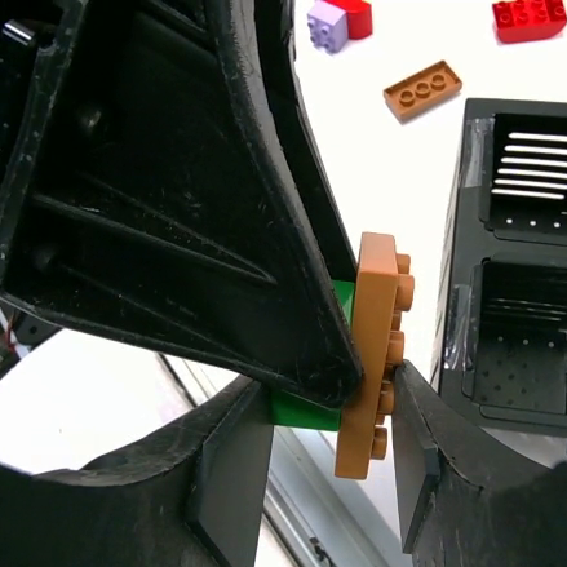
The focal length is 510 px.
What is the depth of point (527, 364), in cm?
34.3
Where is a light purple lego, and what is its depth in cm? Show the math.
Pixel: (331, 22)
Endpoints: (309, 26), (346, 26)
Size in the image = 346 - 309 = 37 px
Actual size ≈ 3.4 cm
Distance = focal length × actual size / size in the image = 510 × 3.4 / 37 = 46.9 cm
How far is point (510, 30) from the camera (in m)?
0.447
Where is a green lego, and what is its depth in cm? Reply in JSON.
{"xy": [296, 412], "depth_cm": 13.3}
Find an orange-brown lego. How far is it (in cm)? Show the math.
Pixel: (434, 84)
Endpoints: (390, 107), (455, 74)
Size in the image = √((455 - 390)² + (107 - 74)²) = 73 px
Actual size ≈ 6.6 cm
Distance = focal length × actual size / size in the image = 510 × 6.6 / 73 = 46.1 cm
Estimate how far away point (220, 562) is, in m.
0.087
